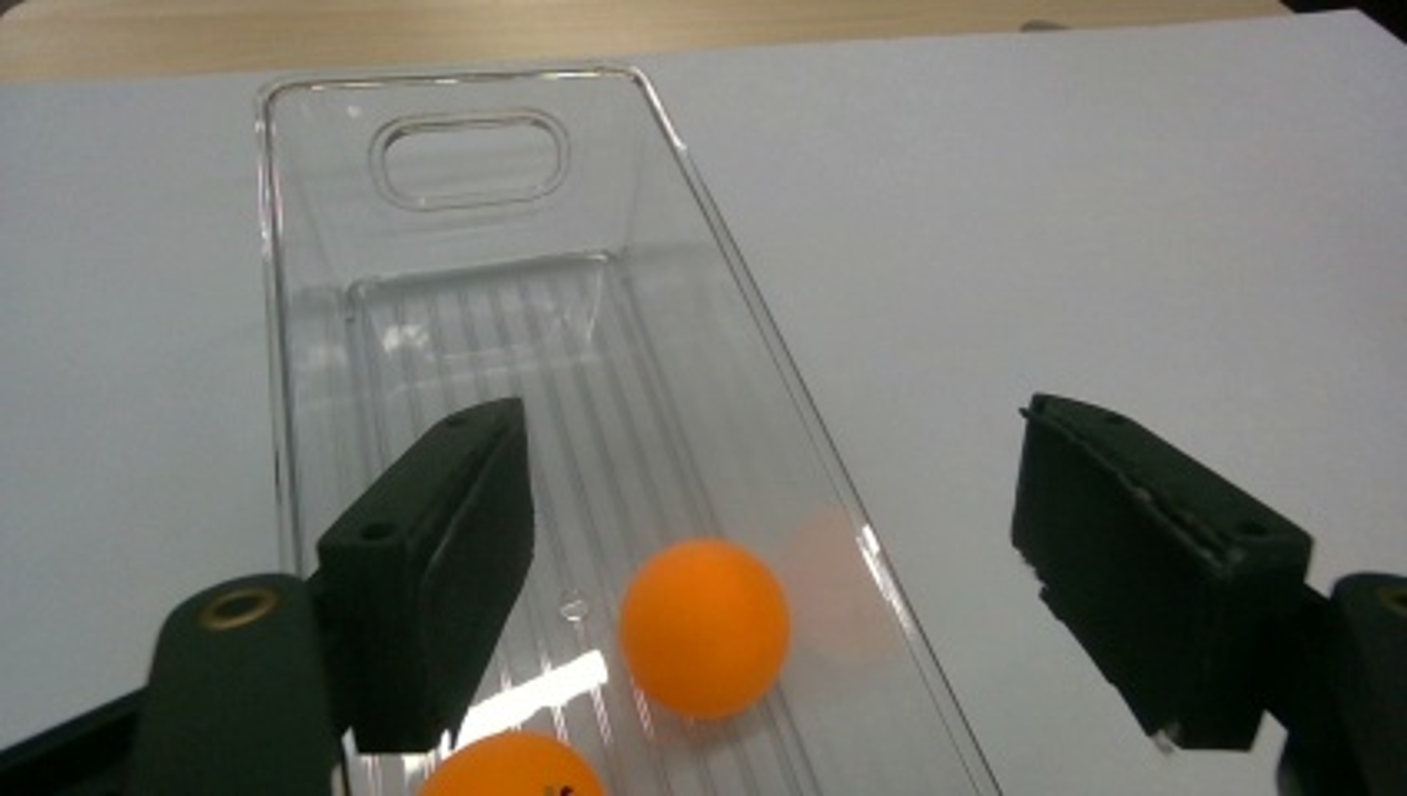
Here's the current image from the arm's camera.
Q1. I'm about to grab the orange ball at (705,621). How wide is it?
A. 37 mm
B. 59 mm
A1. A. 37 mm

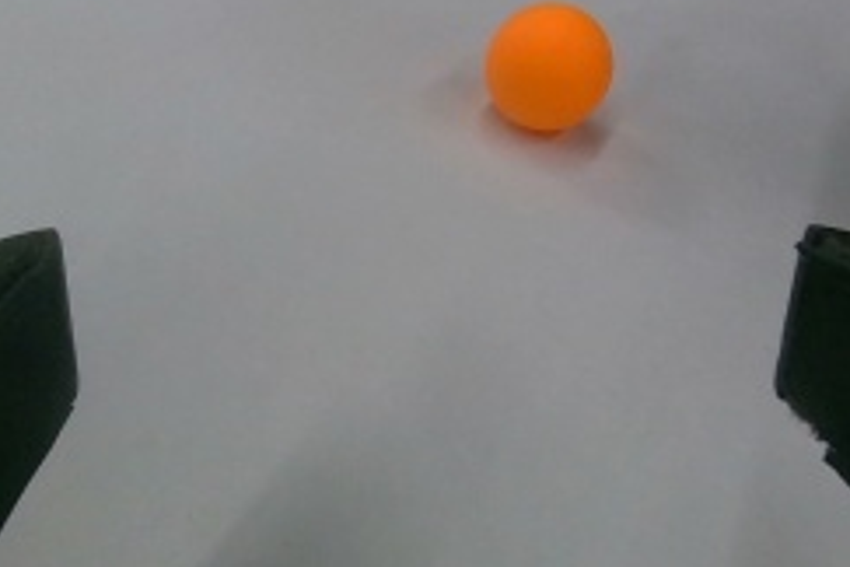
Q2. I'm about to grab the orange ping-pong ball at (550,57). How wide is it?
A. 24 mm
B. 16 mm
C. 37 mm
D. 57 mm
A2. C. 37 mm

